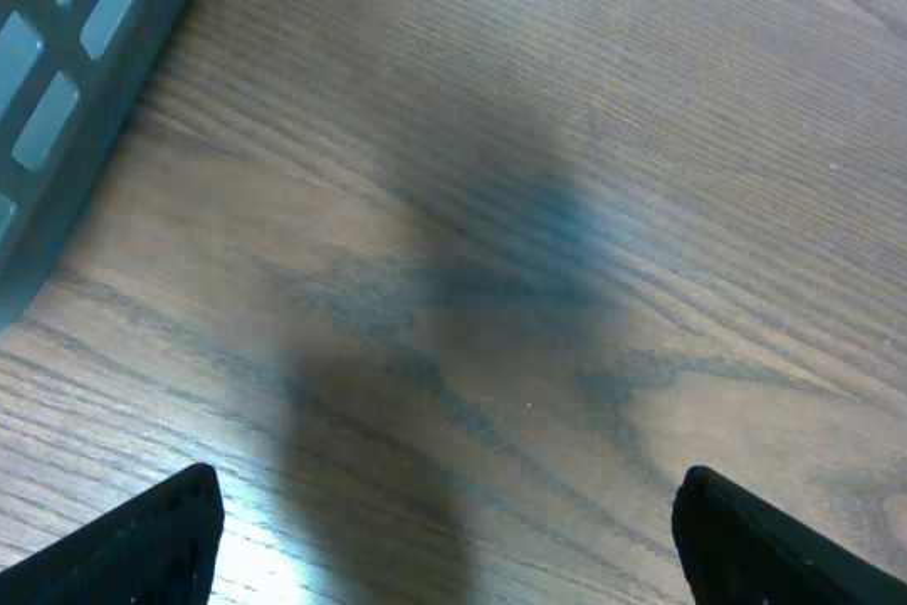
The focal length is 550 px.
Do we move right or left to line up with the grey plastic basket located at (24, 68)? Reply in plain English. In this image, the grey plastic basket sits on the gripper's left.
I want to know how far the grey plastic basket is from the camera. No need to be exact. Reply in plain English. The camera depth at the grey plastic basket is 131 millimeters.
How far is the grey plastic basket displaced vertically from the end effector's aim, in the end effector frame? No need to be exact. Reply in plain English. From the hand camera's perspective, the grey plastic basket is offset from the gripper centerline by 66 millimeters up.
